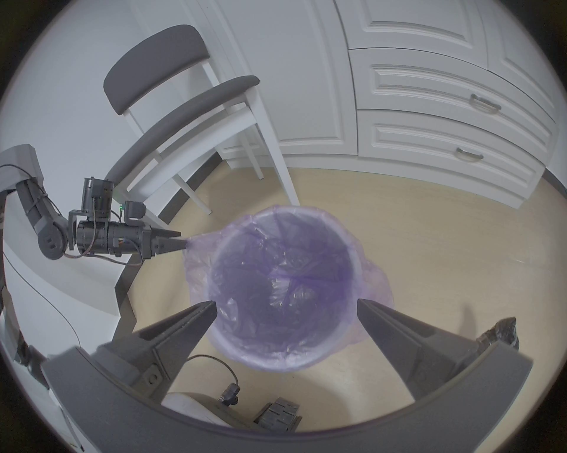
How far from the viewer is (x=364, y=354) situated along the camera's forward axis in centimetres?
26.2

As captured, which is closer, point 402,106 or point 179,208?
point 402,106

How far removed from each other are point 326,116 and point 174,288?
0.903 m

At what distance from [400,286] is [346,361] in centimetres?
22.5

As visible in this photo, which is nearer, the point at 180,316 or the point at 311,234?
the point at 180,316

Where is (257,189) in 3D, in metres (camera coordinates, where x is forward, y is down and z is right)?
(0.737, -0.186, -0.127)

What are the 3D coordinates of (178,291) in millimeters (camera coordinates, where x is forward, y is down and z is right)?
(529, 270, -436)

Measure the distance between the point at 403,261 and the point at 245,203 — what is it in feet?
2.148

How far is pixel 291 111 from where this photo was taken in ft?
1.579

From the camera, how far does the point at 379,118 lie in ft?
1.203

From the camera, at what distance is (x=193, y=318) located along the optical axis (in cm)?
6.5

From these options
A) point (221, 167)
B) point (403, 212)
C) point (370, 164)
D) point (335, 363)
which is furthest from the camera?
point (221, 167)

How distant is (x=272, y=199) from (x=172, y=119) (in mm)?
488

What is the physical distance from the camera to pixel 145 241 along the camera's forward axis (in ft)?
0.618

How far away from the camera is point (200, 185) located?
1.001m

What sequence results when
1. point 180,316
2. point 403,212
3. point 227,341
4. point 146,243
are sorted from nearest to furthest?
1. point 180,316
2. point 227,341
3. point 146,243
4. point 403,212

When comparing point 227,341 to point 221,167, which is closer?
point 227,341

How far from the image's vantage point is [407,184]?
1.556 feet

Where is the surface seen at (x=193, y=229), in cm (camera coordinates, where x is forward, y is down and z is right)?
(73.3, 1.1, -46.9)

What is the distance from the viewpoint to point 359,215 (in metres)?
0.478

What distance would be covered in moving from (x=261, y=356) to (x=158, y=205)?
1.037 m

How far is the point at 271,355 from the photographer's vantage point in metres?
0.145

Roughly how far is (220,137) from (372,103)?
444 mm
